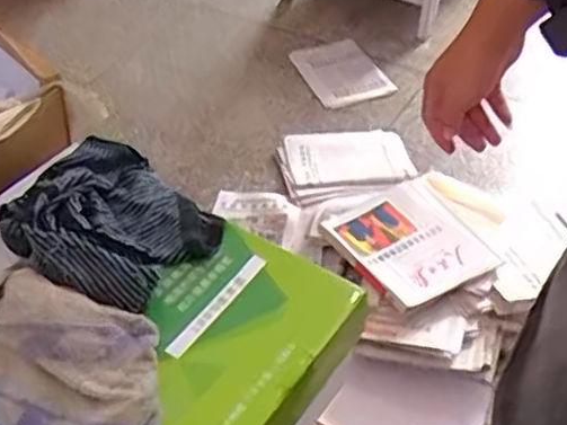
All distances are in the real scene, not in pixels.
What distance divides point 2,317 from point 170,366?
0.558 ft

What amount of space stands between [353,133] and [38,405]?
1327 millimetres

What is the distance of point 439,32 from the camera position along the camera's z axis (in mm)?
2186

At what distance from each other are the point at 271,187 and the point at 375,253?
383mm

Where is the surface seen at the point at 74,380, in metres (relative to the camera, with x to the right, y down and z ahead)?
(-0.193, 0.155, 0.688)

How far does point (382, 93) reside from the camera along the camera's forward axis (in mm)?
2034

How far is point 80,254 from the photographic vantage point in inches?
30.12

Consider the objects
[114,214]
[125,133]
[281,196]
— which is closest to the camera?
[114,214]

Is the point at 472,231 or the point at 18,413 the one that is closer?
the point at 18,413

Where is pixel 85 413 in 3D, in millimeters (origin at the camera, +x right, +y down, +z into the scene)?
(-179, 181, 673)

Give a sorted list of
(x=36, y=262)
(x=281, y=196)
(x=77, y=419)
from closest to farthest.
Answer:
1. (x=77, y=419)
2. (x=36, y=262)
3. (x=281, y=196)

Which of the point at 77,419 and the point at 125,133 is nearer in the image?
the point at 77,419

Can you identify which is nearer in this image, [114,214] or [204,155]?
[114,214]

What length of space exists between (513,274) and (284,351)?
81.0 cm

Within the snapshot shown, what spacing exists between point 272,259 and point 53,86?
1.249 ft

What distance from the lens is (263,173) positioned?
1.767m

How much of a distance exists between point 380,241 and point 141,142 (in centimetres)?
74.3

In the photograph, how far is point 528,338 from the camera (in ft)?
2.492

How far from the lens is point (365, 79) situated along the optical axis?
2.073 metres

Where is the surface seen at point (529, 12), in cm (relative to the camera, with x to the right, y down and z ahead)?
(20.1, -16.4, 63.3)

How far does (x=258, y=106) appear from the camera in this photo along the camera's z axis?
2.020m

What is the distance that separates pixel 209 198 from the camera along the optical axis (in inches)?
69.35

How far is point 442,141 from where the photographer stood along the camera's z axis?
2.499 feet
